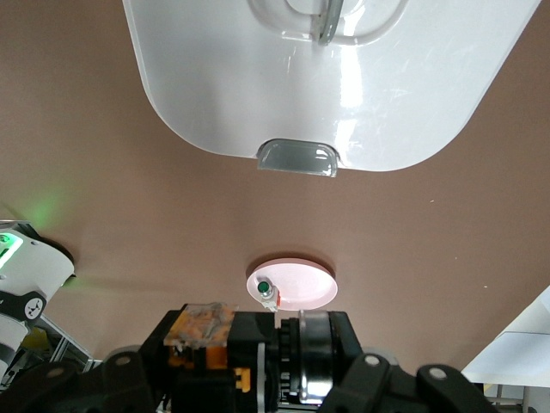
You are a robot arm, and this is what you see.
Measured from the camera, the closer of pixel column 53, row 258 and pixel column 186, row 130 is pixel column 186, row 130.
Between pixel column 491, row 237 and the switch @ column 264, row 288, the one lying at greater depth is the switch @ column 264, row 288.
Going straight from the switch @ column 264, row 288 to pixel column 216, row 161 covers 31.5 cm.
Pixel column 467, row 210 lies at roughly 51.1 cm from the camera.
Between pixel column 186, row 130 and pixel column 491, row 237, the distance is 53.3 cm.
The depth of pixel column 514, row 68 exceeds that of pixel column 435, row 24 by 16.4 cm.
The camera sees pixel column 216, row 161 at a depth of 47.0 cm.
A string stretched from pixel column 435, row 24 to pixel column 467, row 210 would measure 39.4 cm.
